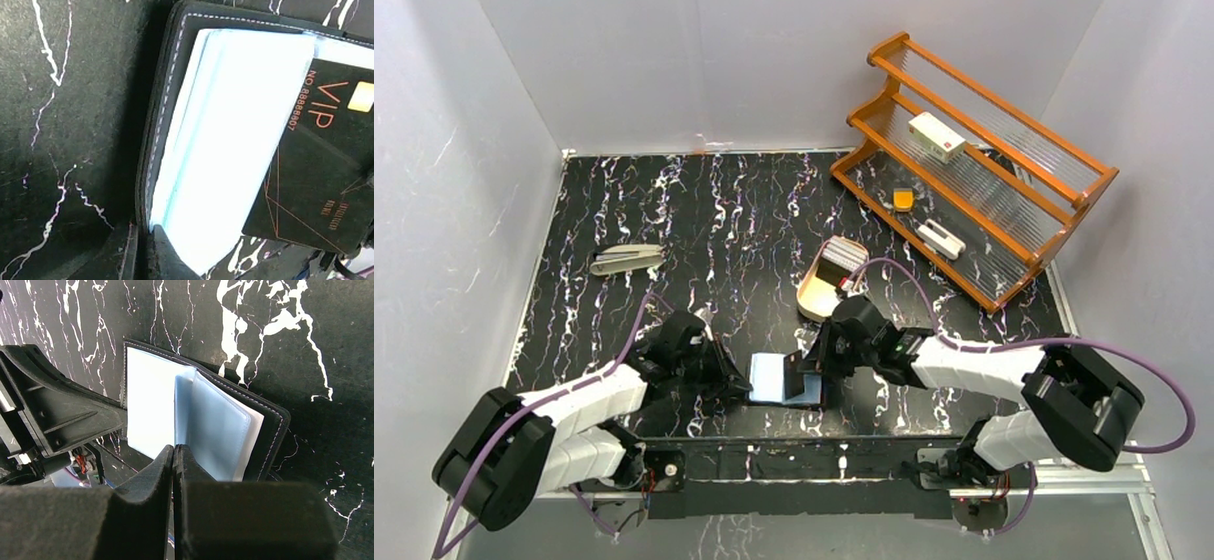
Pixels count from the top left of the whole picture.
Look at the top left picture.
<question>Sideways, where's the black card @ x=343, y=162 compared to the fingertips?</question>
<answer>right: 82 millimeters</answer>
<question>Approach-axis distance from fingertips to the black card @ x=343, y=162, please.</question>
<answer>approximately 37 millimeters</answer>
